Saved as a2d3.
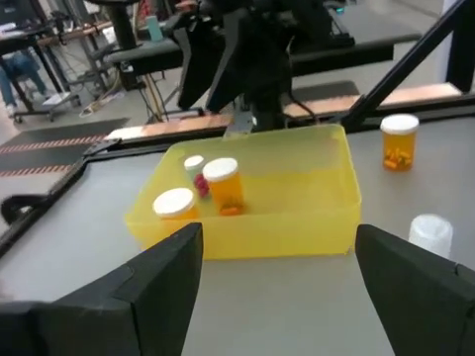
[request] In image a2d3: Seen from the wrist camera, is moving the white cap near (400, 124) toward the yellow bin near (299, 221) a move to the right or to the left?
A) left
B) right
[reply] A)
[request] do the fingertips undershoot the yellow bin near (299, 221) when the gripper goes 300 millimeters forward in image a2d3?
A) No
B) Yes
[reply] A)
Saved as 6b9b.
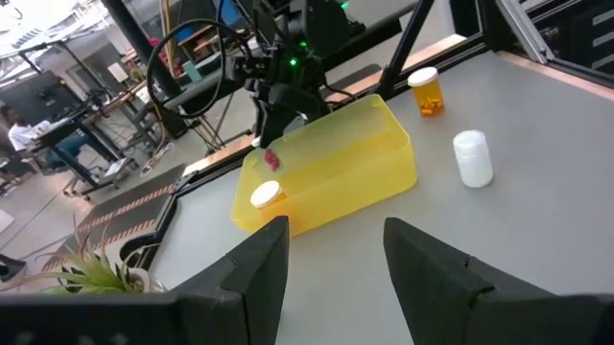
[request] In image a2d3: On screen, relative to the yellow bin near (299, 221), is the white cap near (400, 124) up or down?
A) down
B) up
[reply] B)
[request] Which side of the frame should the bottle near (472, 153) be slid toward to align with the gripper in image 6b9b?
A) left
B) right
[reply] A)
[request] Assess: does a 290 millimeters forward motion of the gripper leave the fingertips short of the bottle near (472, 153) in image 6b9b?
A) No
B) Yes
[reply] A)
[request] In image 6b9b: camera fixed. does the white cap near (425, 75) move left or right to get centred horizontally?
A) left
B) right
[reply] A)
